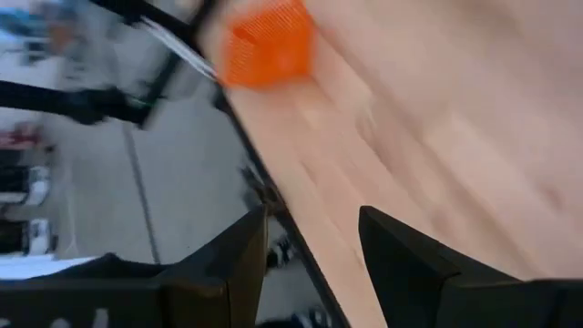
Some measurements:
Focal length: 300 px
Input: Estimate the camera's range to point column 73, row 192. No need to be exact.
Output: 3.53 m
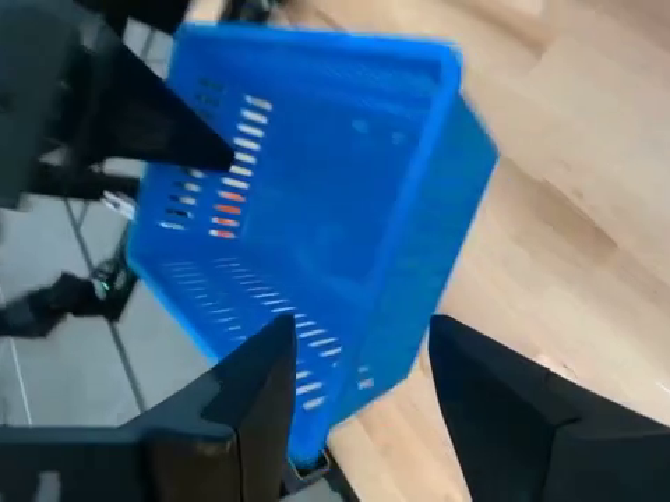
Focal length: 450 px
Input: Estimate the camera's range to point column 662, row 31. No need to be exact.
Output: 0.30 m
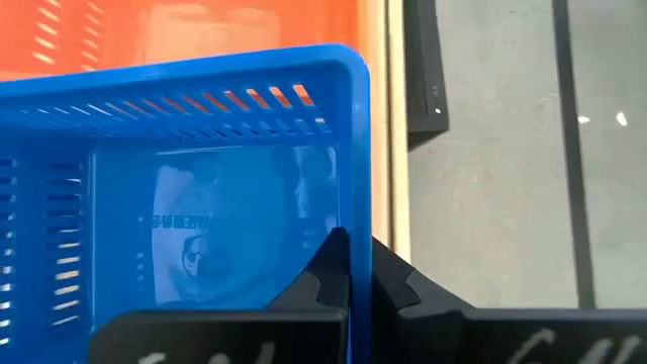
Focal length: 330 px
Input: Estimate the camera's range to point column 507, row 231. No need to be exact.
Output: 1.27 m
